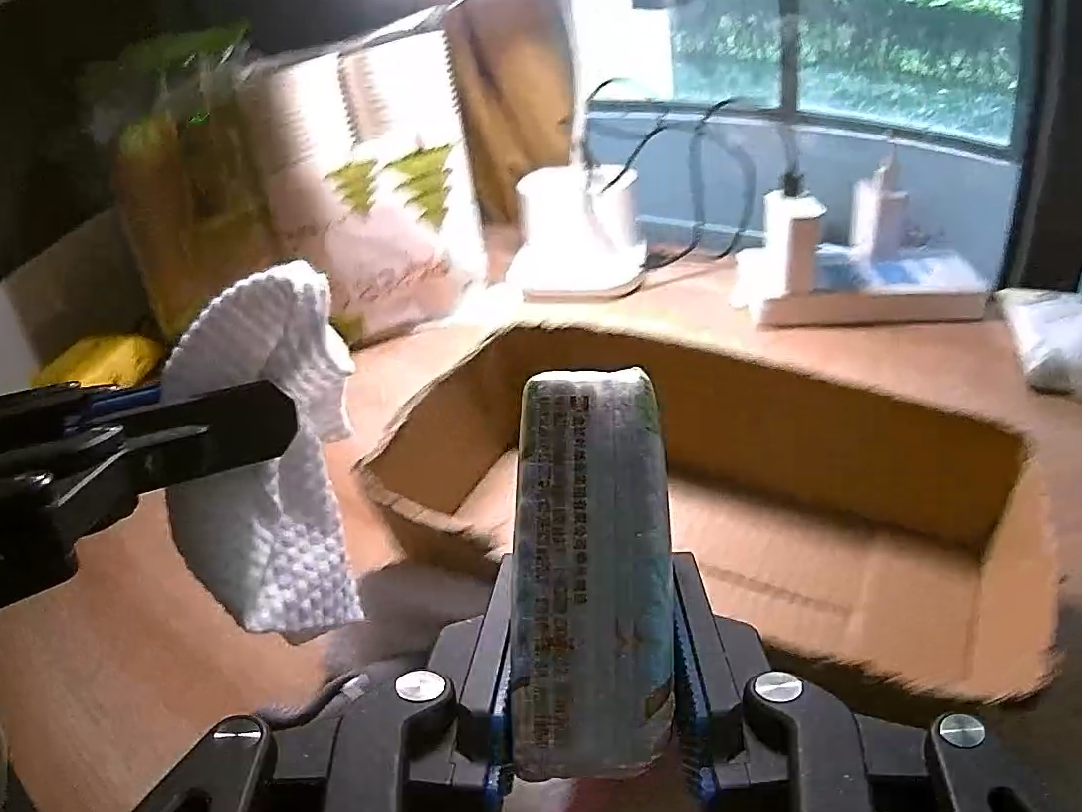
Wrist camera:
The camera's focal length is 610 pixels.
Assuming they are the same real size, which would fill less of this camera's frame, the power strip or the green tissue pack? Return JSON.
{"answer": "the power strip"}
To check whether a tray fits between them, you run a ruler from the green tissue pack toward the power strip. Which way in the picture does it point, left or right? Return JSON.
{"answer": "right"}
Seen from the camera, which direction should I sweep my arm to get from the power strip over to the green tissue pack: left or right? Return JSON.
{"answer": "left"}
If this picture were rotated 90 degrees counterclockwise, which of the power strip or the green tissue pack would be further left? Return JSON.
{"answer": "the power strip"}
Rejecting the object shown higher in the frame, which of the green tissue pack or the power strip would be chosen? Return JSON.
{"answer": "the green tissue pack"}
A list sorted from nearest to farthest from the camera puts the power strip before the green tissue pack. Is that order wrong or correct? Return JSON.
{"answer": "wrong"}
